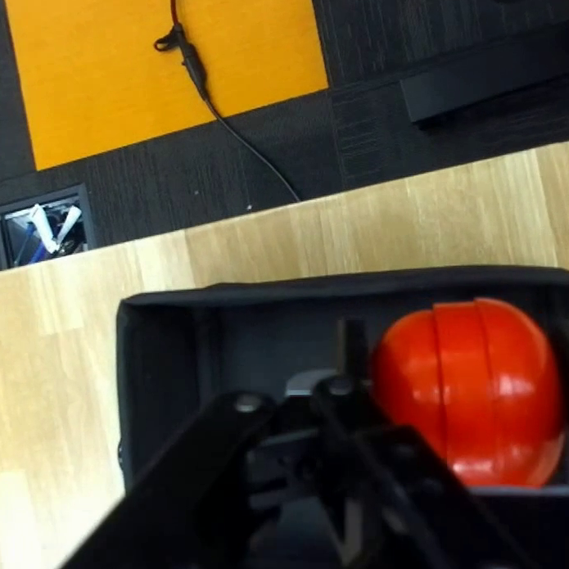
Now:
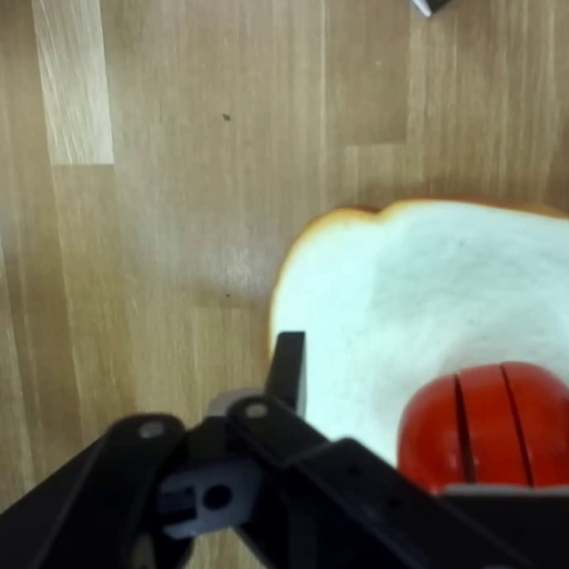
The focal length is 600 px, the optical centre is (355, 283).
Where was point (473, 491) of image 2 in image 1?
on the gripper
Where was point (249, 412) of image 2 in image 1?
on the gripper
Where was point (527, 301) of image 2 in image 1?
out of view
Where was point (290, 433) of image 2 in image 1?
on the gripper
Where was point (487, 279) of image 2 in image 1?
out of view
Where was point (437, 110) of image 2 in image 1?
out of view
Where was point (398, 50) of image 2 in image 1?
out of view
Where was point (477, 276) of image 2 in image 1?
out of view
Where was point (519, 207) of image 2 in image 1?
out of view
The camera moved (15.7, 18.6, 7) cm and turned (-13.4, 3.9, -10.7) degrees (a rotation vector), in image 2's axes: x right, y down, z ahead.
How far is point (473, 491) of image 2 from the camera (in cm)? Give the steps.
In image 1: it moves with the camera, so can't triangulate
Estimated depth ~ 9.9 cm
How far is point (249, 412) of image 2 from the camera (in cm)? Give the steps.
In image 1: it moves with the camera, so can't triangulate
Estimated depth ~ 11.4 cm
